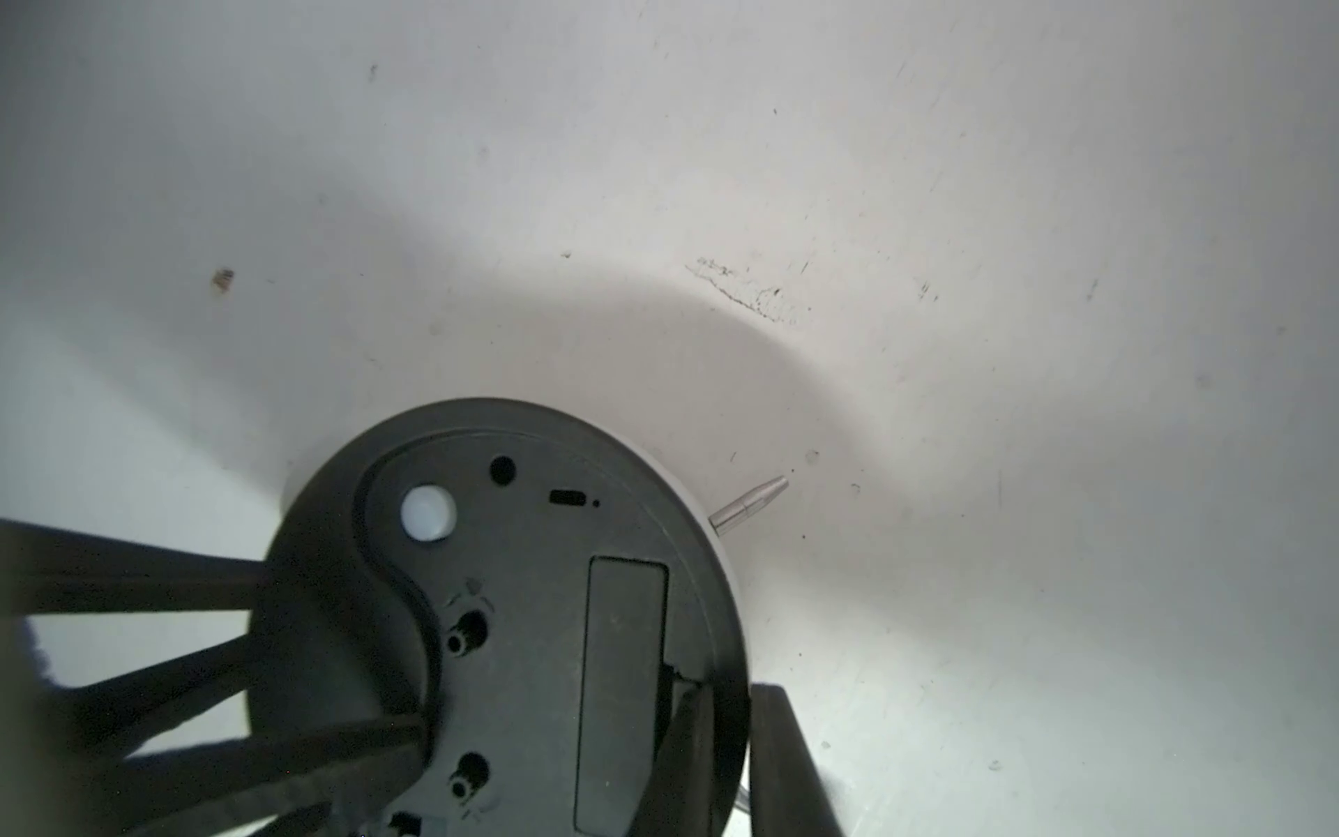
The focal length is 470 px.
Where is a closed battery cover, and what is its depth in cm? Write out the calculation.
Position in the image: (623, 689)
Opposite edges: (581, 695), (657, 701)
Apparent size = sqrt((657 - 581)^2 + (701 - 695)^2) = 76 px
True size: about 1.6 cm
Distance from the camera = focal length * true size / apparent size = 470 * 1.6 / 76 = 9.9 cm
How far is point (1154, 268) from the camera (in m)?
0.134
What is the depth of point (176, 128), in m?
0.189
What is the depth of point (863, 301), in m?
0.145
